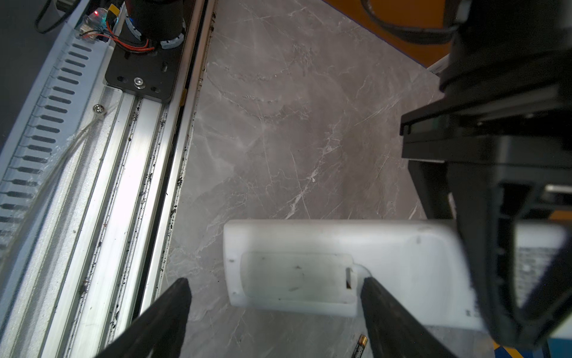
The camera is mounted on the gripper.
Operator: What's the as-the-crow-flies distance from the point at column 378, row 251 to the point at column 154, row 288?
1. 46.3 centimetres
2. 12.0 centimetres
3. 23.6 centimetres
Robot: 3
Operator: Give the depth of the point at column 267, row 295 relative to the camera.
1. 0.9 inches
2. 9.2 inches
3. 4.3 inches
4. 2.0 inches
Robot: 3
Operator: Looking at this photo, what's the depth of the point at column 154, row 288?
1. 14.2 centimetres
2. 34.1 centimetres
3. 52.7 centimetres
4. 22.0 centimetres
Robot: 4
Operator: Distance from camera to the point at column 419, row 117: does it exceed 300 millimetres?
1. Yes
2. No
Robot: 2
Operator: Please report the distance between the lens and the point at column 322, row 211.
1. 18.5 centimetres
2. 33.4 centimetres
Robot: 2
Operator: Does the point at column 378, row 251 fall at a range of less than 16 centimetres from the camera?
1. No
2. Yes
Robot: 2
